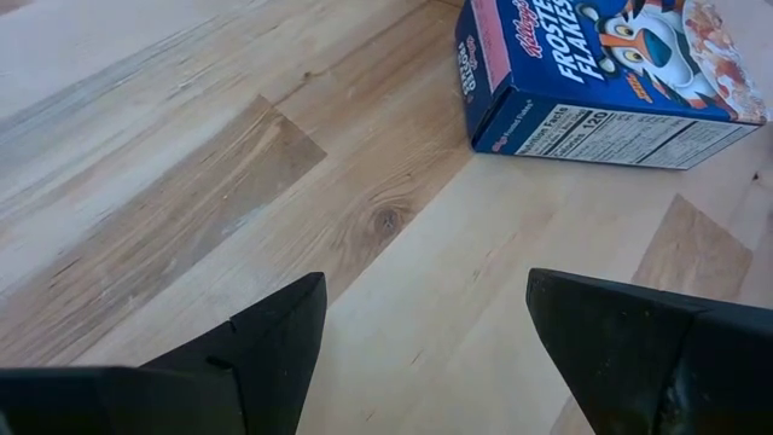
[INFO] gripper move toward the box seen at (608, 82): 77 millimetres to the right, 55 millimetres up and 68 millimetres forward.
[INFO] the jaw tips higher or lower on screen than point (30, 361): Higher.
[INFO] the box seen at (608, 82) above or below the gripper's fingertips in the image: Above.
